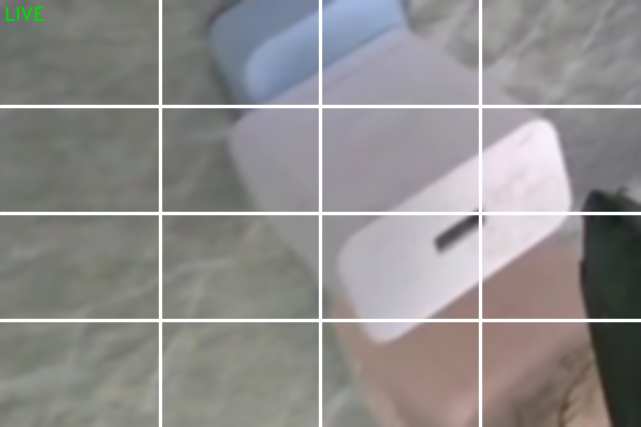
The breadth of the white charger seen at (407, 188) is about 0.056 m.
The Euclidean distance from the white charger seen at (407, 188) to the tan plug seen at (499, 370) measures 0.060 m.
